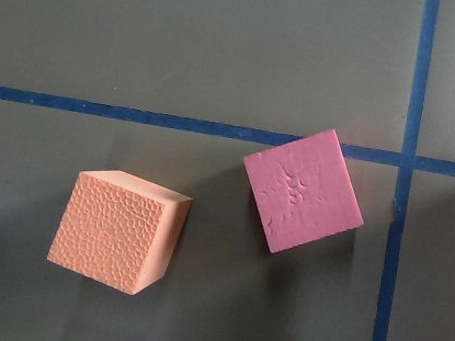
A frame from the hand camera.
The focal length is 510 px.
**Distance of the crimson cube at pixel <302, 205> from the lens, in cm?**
Somewhere near 31.0 cm.

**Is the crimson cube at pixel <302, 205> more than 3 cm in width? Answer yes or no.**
Yes.

